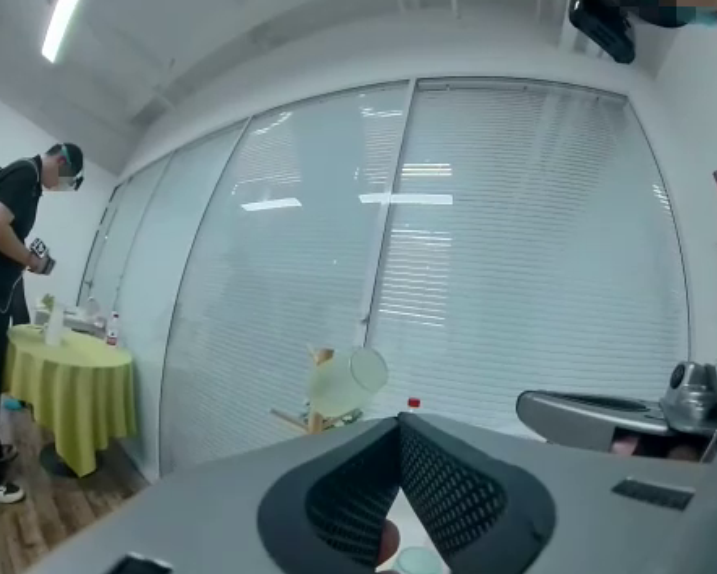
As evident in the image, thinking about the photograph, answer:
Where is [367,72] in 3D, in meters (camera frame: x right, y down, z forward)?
(0.001, -1.197, 1.119)

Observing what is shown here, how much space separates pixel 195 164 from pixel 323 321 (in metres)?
1.634

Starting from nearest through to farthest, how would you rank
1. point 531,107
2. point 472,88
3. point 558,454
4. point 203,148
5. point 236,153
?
point 558,454
point 531,107
point 472,88
point 236,153
point 203,148

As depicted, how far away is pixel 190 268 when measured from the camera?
48.04 inches

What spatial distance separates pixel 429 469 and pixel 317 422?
306 millimetres

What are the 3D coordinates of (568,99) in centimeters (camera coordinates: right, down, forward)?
(88.7, -86.1, 68.1)

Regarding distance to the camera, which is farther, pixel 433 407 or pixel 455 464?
pixel 433 407

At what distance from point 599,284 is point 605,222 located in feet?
0.747

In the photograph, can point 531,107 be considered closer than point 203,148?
Yes

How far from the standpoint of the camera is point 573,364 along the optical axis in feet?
1.657

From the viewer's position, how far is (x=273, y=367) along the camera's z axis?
0.872 m

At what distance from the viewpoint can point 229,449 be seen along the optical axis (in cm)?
87.1

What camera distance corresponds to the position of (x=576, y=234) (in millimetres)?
578

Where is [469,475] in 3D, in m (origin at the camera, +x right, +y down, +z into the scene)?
(0.030, 0.055, 0.055)

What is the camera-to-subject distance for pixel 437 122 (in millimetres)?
886

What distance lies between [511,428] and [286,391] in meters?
0.729

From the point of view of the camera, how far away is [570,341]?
1.718 feet

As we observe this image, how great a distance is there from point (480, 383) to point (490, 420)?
0.112 m

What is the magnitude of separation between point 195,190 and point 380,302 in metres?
1.470

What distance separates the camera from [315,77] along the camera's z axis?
1.287 metres

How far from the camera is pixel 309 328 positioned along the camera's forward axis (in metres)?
0.850

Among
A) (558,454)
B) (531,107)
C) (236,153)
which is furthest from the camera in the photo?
(236,153)

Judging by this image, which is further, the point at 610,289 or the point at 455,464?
the point at 610,289
